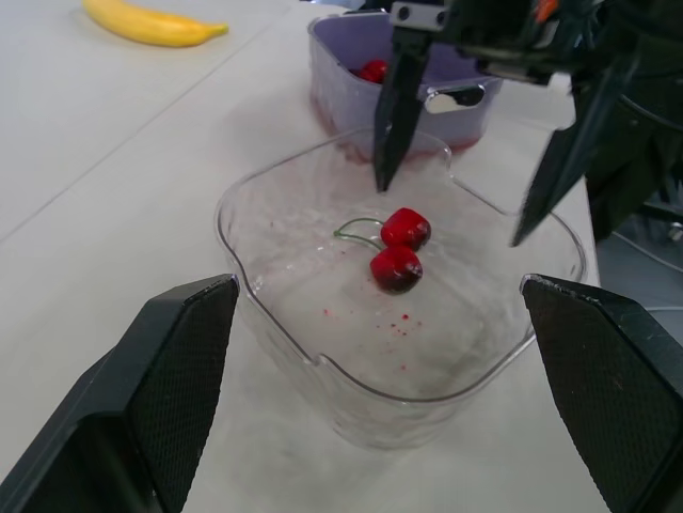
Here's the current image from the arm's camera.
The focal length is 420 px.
Q1. What's the camera depth reading for the spot at (161,17)? (in m)
A1. Roughly 0.472 m.

Q2. From where the camera stands, is the spot at (607,314) or the spot at (298,452) closer?
A2. Going with the spot at (607,314).

Q3. Say the depth of the spot at (443,248). (in m)
A3. The camera is 0.301 m from the spot at (443,248).

Q4. When you look at this picture and think about how far things are from the camera, which would you say is nearer, the spot at (557,31) or the spot at (616,332)?
A4. Should be the spot at (616,332).

Q5. Does the spot at (371,364) sit beyond the 0.1 m mark from the camera? Reply YES or NO.
A5. YES

